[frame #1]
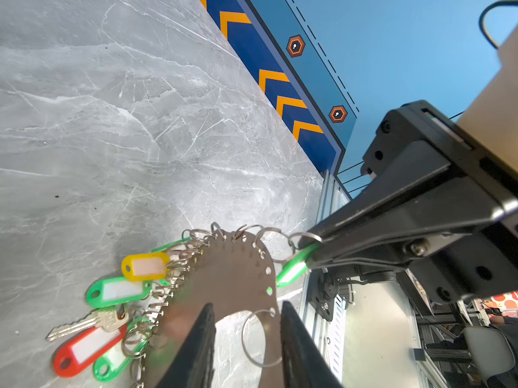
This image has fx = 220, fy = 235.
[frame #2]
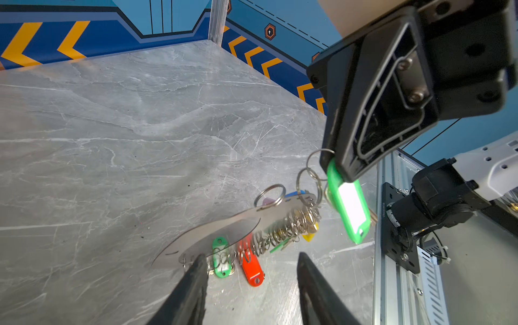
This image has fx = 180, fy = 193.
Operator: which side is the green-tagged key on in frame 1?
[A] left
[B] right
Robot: A
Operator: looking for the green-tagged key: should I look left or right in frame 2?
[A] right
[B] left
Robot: A
